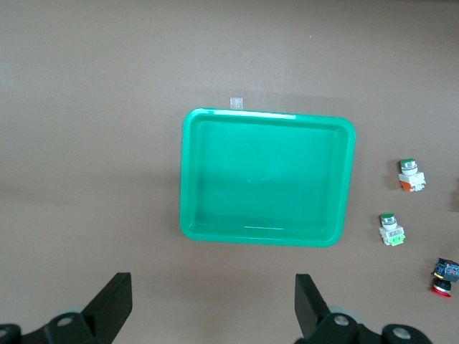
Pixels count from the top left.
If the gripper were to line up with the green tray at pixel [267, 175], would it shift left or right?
right
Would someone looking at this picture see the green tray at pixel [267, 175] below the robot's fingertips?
no
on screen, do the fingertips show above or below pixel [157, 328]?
above
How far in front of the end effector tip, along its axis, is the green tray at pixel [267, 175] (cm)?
41.4
